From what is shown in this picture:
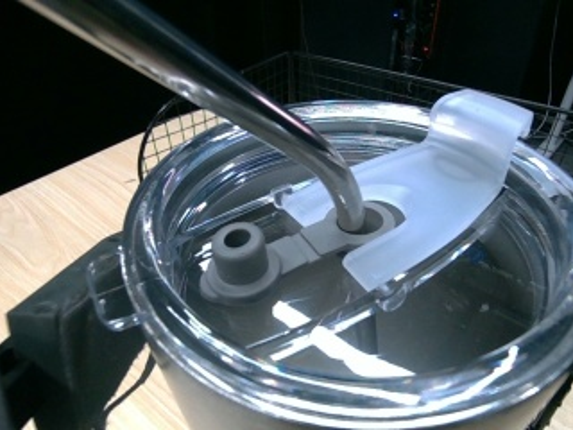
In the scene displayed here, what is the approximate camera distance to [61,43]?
3.157ft

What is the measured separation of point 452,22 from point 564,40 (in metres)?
0.481

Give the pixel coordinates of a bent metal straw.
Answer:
(224, 88)

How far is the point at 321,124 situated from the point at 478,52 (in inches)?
77.49

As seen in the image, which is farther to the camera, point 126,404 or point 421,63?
point 421,63

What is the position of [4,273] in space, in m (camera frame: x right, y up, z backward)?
(-0.292, -0.061, -0.418)

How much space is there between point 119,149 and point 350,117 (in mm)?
552

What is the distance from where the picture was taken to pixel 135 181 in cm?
53.4

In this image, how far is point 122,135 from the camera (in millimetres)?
1160

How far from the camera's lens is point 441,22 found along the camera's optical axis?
1.824 metres

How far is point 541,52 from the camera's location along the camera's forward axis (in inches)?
62.60

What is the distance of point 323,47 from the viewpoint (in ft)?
5.298

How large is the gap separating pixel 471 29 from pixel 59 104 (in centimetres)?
168.0

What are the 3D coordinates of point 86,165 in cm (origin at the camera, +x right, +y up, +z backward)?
(-28.4, 7.0, -56.9)

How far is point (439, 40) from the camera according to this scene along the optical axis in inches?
73.69

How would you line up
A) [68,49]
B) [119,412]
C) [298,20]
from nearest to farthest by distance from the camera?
[119,412] → [68,49] → [298,20]

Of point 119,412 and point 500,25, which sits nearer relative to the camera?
point 119,412

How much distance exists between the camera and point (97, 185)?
52.8 cm

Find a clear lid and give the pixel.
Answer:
(428, 296)
